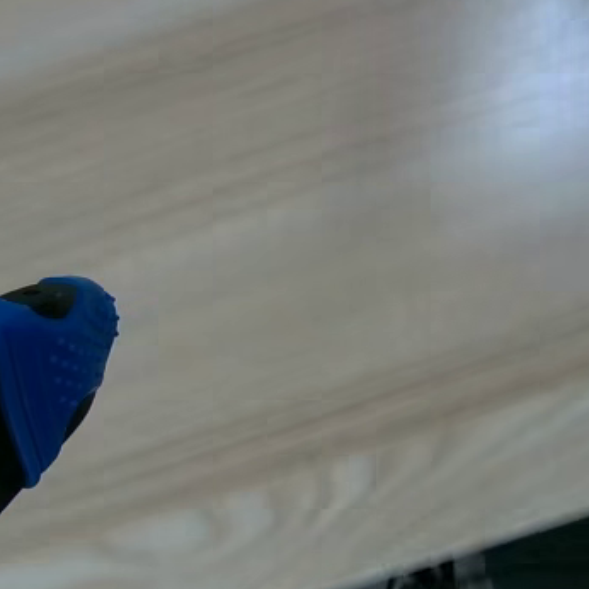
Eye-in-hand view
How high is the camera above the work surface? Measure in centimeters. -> 21.3
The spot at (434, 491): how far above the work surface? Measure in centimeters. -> 0.0
